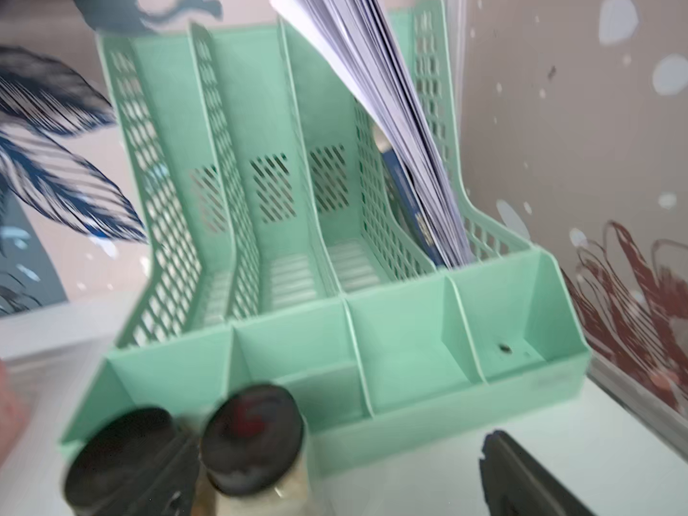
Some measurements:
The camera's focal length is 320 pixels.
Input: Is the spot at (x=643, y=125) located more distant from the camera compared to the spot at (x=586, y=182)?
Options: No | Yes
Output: No
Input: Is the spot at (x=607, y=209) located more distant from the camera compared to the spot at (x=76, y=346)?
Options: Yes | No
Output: No
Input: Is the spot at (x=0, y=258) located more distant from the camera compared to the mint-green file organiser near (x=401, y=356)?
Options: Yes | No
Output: Yes
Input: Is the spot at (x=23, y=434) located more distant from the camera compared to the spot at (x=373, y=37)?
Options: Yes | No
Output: Yes
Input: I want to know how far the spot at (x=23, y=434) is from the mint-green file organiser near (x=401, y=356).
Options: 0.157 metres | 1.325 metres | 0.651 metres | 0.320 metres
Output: 0.320 metres
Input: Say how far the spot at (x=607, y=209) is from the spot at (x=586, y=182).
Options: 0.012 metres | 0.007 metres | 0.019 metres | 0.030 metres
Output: 0.030 metres
